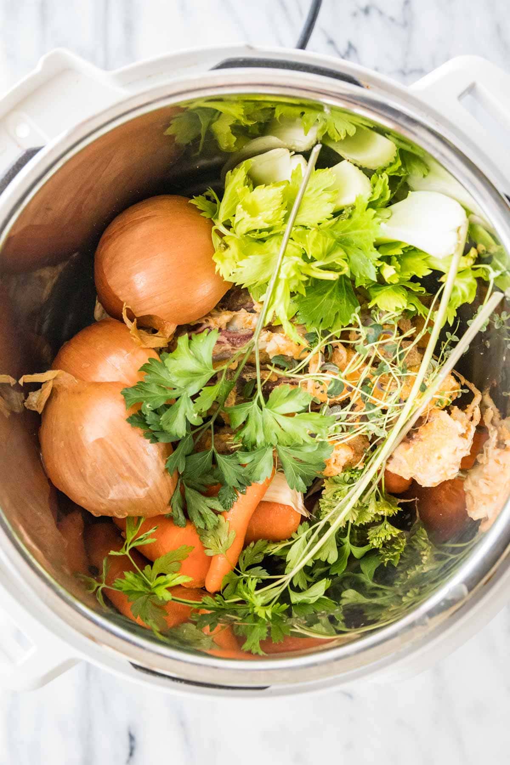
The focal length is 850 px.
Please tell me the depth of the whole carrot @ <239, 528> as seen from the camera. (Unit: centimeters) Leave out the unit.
43.0

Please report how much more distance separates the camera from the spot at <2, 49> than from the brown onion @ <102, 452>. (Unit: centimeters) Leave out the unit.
6.3

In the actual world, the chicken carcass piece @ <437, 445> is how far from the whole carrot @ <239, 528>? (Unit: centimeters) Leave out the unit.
10.7

